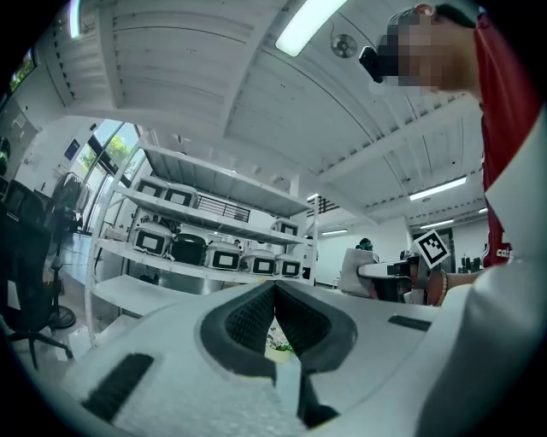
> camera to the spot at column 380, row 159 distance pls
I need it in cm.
165.7 centimeters
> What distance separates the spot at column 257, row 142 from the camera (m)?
1.924 meters
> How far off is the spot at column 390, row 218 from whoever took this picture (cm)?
338.0 centimeters
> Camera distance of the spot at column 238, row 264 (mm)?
1151 millimeters
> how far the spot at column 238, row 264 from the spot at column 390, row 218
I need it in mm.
4793 millimeters
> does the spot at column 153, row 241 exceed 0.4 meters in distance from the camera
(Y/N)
Y
